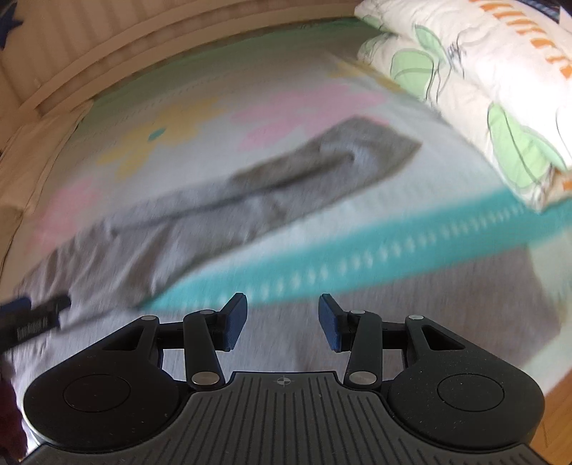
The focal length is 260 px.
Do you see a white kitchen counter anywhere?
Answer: No
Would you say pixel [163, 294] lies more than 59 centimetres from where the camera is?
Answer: No
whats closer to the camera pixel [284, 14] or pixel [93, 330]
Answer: Pixel [93, 330]
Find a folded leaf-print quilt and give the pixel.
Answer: [483, 78]
